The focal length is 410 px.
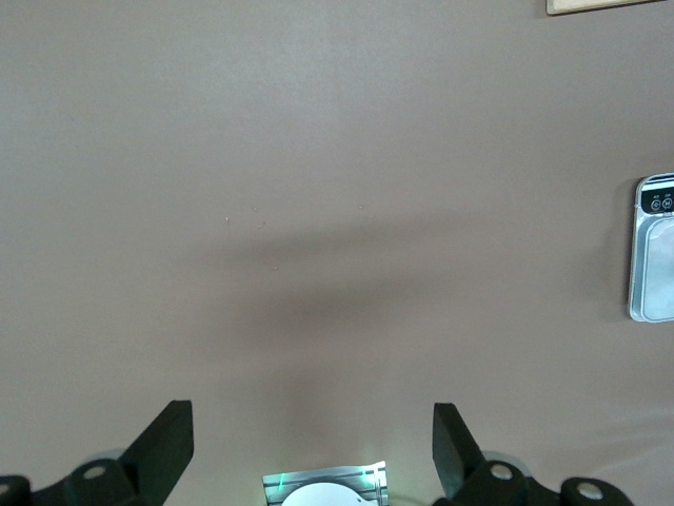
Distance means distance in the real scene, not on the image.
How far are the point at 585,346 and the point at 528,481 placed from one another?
59.1 centimetres

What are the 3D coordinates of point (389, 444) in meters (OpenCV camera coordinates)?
(0.077, 0.293, 0.639)

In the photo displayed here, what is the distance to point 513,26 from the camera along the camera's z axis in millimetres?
472

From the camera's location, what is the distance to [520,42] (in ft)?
1.56

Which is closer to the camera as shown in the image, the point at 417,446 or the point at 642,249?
the point at 642,249

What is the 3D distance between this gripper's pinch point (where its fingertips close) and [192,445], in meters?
0.05

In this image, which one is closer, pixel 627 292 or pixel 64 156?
pixel 64 156

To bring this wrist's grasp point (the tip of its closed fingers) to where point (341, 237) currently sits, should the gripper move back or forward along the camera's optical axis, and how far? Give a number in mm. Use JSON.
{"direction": "forward", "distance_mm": 374}

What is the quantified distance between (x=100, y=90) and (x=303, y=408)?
19.70 inches

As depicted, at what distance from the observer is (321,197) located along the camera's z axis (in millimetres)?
522

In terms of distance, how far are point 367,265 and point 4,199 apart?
18.39 inches

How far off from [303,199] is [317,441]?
375 millimetres

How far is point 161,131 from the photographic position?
1.613 ft

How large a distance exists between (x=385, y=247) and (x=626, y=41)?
0.38 meters

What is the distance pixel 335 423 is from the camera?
62.3cm

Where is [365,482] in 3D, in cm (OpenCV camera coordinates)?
(4.2, 36.5, 65.9)

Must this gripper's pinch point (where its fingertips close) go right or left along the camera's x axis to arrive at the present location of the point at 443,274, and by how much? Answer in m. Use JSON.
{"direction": "right", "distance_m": 0.152}

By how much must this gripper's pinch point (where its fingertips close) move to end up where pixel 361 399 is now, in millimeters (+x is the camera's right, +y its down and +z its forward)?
(42, 150, 448)

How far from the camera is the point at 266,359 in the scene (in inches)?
23.11

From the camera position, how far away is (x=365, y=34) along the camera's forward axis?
46.9 cm

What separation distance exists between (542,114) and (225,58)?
0.39 meters

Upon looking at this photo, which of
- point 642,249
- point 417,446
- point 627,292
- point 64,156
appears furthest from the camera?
point 417,446

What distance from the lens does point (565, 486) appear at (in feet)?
0.32

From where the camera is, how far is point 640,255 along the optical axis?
0.53 meters

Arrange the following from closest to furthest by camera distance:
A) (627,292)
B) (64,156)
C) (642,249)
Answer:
(64,156), (642,249), (627,292)

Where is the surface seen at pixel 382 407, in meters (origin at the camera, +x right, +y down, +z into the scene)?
(0.064, 0.227, 0.618)
